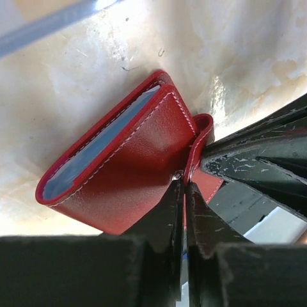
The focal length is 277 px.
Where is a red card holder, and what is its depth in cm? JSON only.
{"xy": [125, 166], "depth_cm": 12.2}
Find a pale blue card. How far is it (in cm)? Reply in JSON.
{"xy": [100, 144], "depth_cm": 11.5}
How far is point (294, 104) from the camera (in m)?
0.14
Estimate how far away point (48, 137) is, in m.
0.11
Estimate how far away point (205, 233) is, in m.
0.08
